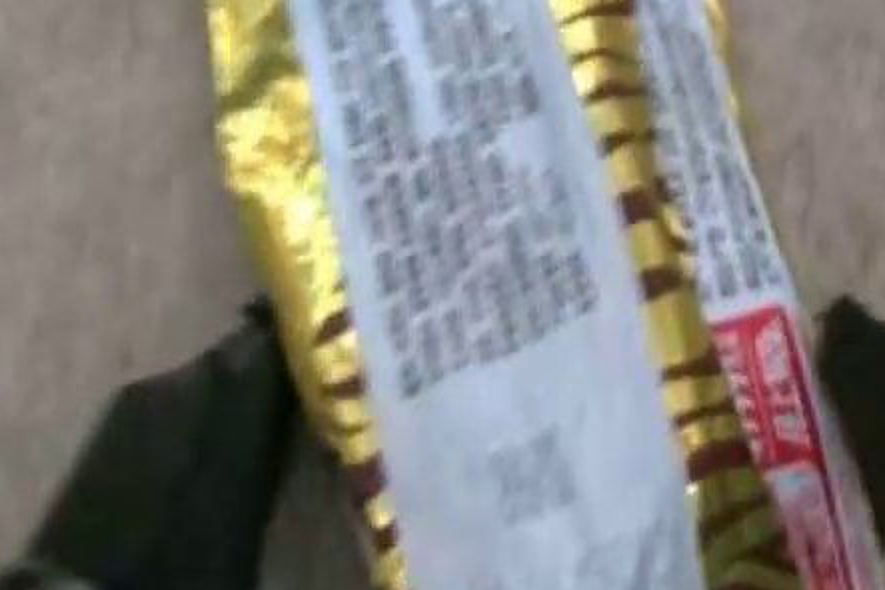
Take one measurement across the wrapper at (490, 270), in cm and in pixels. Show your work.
Physical size ≈ 6.0 cm
Opposite edges: (284, 338), (755, 185)
Size in pixels = √((755 - 284)² + (338 - 185)²) = 495 px
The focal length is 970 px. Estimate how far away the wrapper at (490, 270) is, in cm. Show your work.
Distance from the camera = focal length · physical size / size in pixels = 970 · 6.0 / 495 = 11.8 cm
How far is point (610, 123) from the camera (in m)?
0.117
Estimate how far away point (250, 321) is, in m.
0.118
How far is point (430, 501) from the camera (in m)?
0.106
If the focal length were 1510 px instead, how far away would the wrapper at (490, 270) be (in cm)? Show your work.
Distance from the camera = focal length · physical size / size in pixels = 1510 · 6.0 / 495 = 18.3 cm
